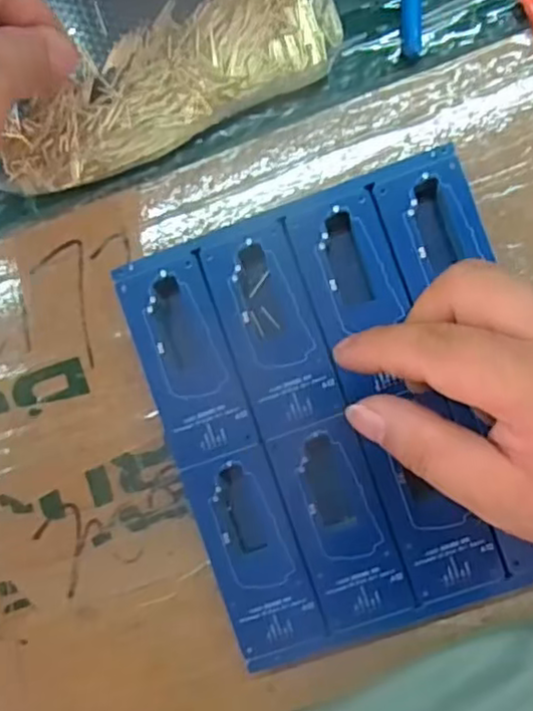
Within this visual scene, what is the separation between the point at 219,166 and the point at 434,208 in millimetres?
104

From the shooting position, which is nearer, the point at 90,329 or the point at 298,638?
the point at 298,638

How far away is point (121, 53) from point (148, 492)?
0.682ft

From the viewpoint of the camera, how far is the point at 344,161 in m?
0.329

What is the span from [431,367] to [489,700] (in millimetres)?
151

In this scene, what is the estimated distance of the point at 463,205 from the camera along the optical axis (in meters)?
0.305

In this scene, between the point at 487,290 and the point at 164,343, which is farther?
the point at 164,343

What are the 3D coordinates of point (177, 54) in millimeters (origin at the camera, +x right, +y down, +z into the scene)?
(-42, -139, 333)

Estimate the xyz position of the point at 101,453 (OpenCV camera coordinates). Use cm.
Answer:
(-8.0, 4.8, 33.4)

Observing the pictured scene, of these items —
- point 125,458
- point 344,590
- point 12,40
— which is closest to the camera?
point 12,40

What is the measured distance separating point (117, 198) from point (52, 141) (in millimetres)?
39

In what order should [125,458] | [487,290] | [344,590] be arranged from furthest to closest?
[125,458] > [344,590] > [487,290]

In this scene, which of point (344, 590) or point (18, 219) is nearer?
point (344, 590)

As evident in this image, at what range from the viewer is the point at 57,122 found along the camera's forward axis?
13.31 inches

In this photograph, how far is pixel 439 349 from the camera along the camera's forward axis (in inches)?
8.84

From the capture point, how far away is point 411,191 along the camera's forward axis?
30.9 centimetres

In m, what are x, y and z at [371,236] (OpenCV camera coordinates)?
(0.046, -0.052, 0.309)

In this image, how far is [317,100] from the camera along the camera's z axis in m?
0.337

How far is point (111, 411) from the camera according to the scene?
0.336 m

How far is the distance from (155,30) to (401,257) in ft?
0.517

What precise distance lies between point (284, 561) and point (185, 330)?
113 millimetres

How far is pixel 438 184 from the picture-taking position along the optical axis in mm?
307

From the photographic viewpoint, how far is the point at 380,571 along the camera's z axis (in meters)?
0.300
